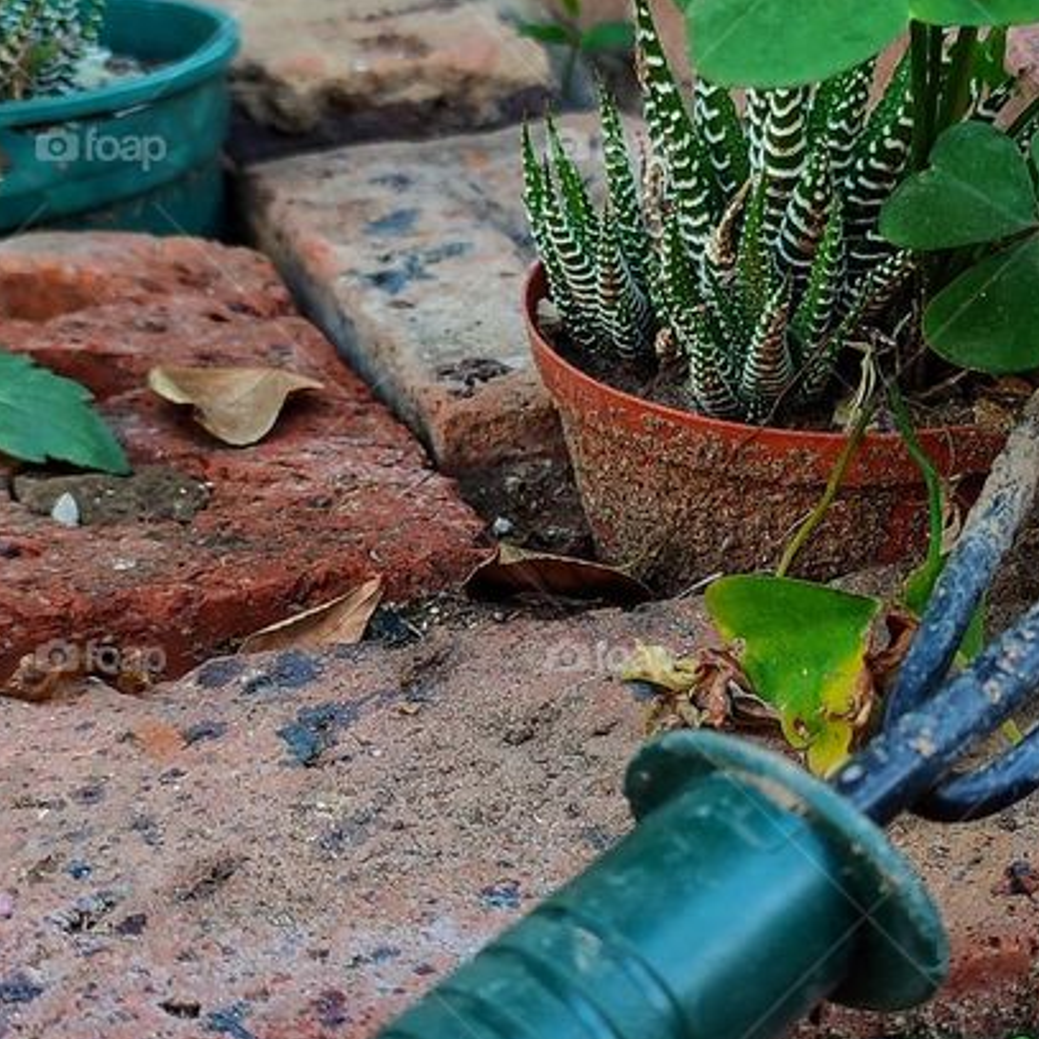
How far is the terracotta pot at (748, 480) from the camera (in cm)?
53.0
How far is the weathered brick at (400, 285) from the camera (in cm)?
71.9
